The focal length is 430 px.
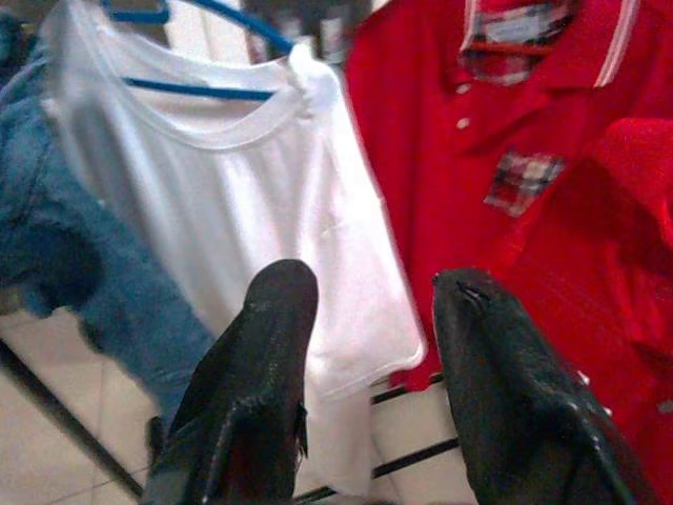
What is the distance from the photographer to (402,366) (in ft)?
1.38

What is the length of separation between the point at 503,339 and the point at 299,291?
39 millimetres

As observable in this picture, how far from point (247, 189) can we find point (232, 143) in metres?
0.04

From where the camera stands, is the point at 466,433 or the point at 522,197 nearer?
the point at 466,433

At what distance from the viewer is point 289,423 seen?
6.9 centimetres

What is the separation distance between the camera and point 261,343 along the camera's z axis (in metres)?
0.07

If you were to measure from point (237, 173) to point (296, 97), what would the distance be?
90 millimetres

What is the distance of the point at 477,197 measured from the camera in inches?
21.13

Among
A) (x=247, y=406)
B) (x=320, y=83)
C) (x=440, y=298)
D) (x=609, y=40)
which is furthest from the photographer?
(x=609, y=40)

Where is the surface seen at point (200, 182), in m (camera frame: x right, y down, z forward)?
(-0.119, -0.058, 0.362)

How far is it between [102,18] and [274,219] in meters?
0.20

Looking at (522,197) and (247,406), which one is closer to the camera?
(247,406)

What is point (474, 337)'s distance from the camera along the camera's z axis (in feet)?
0.25

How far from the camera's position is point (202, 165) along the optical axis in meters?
0.35

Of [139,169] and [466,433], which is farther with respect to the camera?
[139,169]

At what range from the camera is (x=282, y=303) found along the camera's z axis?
3.16 inches

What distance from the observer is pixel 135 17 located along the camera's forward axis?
31.7cm

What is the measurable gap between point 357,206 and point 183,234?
175 millimetres

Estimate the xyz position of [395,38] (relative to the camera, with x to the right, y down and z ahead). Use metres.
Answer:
(0.062, -0.240, 0.481)

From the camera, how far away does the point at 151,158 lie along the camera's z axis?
35.8 centimetres

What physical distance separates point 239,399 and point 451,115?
1.579 feet

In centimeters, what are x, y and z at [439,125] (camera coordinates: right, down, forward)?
(11.4, -14.6, 49.8)

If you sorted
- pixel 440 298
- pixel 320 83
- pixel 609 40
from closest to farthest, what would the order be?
pixel 440 298
pixel 320 83
pixel 609 40
